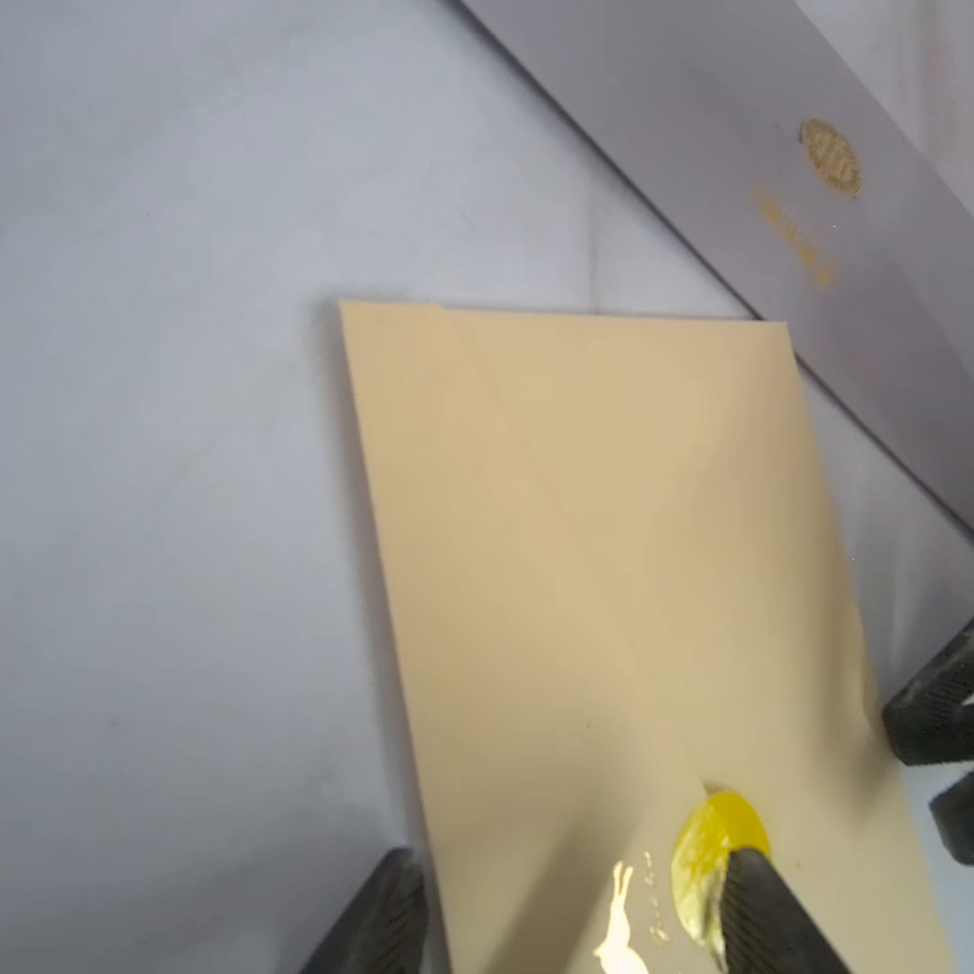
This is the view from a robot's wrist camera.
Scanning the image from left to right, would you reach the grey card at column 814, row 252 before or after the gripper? After
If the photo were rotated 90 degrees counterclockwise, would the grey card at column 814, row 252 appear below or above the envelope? Above
